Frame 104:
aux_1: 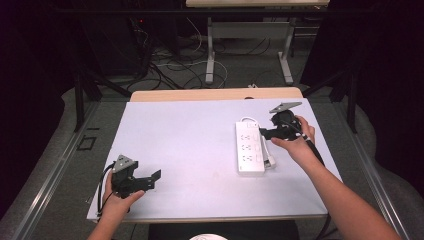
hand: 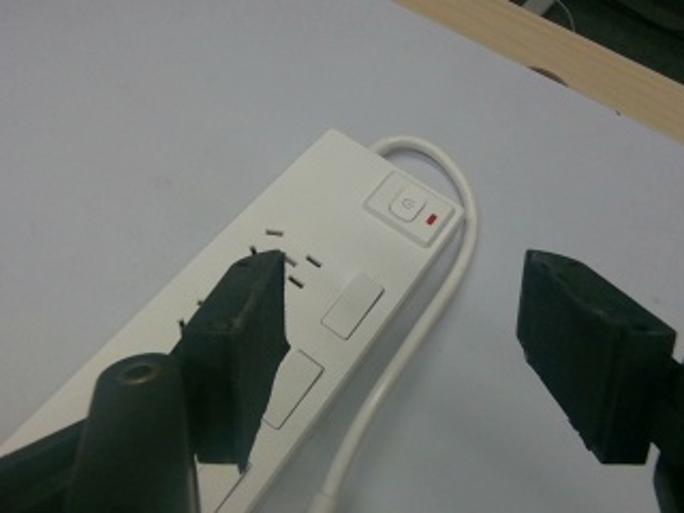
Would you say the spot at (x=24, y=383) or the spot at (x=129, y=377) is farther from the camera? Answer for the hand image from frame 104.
the spot at (x=24, y=383)
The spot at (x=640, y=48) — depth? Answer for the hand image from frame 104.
1219 mm
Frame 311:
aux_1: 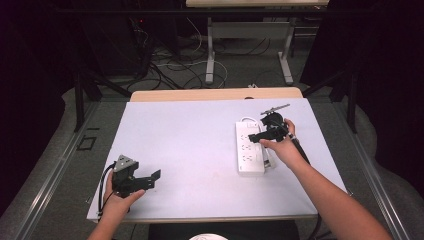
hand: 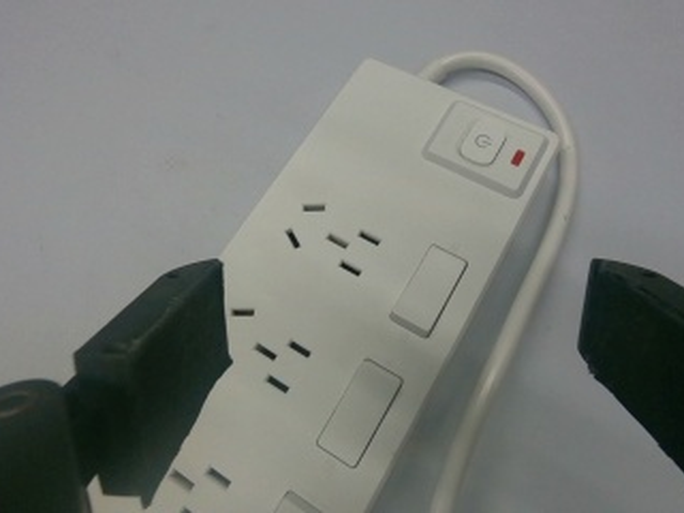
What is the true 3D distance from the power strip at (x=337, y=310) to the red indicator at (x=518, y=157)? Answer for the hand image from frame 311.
83 mm
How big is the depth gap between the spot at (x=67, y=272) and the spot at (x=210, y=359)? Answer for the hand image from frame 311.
108 mm
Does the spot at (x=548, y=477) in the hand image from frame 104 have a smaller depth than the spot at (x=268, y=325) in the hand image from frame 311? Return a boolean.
false
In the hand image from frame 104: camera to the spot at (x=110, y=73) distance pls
288 mm
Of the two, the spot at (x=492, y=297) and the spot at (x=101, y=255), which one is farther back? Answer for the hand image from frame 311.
the spot at (x=101, y=255)
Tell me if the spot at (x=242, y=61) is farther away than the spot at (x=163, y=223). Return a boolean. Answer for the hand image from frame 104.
true
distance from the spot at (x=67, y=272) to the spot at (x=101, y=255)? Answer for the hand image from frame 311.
15 mm
